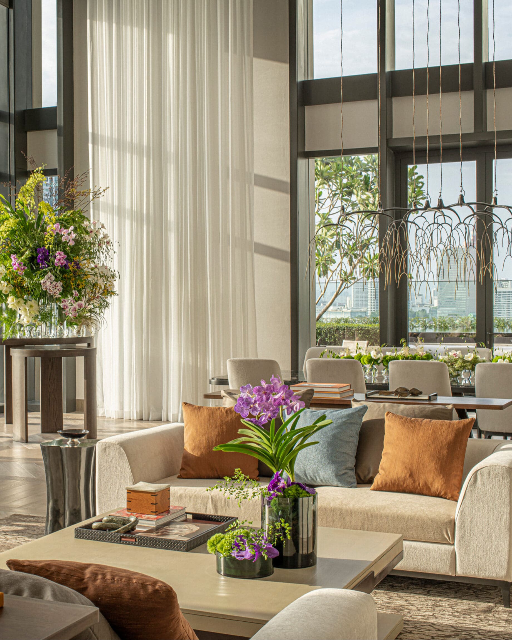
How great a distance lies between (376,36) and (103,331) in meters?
4.65

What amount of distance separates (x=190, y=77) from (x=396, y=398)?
4.97 meters

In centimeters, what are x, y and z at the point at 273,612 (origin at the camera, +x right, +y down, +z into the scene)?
(5, 81, 192)

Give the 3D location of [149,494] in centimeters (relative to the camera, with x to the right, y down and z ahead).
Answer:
(-41, 67, 268)

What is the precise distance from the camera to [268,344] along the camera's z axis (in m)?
8.06

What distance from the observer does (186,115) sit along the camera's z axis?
26.1 ft

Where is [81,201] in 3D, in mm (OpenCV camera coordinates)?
(-2114, -1435, 8453)

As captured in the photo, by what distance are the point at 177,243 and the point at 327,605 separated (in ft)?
22.1

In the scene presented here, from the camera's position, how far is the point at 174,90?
799 centimetres

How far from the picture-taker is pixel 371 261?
8.45m

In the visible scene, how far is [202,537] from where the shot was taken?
2.54m

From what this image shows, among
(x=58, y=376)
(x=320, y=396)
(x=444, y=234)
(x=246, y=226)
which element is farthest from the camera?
(x=444, y=234)

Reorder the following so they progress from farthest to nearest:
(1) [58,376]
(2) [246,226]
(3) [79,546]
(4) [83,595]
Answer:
(2) [246,226] → (1) [58,376] → (3) [79,546] → (4) [83,595]

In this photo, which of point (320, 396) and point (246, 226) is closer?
point (320, 396)

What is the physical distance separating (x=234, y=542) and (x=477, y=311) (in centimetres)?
624

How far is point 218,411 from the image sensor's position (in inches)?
146

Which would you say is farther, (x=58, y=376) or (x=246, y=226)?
(x=246, y=226)

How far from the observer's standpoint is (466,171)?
788cm

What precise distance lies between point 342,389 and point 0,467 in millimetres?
2787

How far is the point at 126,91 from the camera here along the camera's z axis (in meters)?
8.16

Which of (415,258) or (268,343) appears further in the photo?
(268,343)

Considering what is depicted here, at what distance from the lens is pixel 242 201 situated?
7828mm

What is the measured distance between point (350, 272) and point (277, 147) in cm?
316
